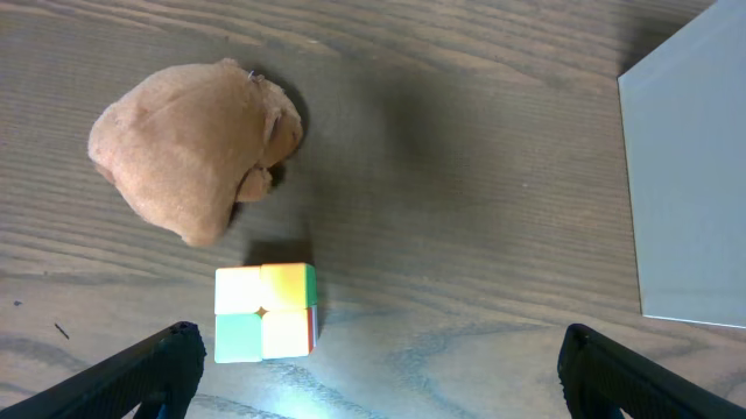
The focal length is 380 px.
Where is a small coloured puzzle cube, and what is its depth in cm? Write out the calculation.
Pixel: (265, 295)
Edges: (263, 266), (267, 357)
Size in pixels = sqrt((267 - 263)^2 + (357 - 266)^2) = 91 px
Real size ≈ 4.8 cm
Distance from the camera = focal length * real size / size in pixels = 380 * 4.8 / 91 = 20.0 cm
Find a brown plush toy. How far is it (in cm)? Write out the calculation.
Pixel: (190, 139)
Edges: (130, 203), (263, 78)
Size in pixels = sqrt((263 - 130)^2 + (203 - 78)^2) = 183 px
Real size ≈ 9.8 cm
Distance from the camera = focal length * real size / size in pixels = 380 * 9.8 / 183 = 20.3 cm
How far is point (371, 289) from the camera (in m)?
0.257
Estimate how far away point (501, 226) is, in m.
0.270
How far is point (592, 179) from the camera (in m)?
0.280
